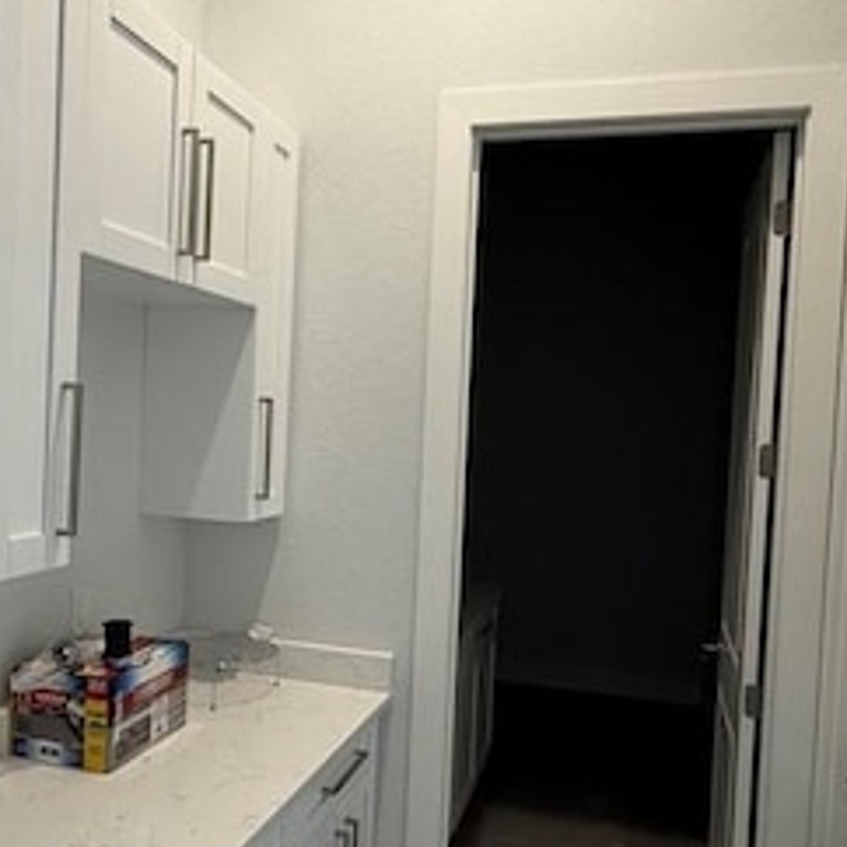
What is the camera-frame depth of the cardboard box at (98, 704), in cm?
184.3
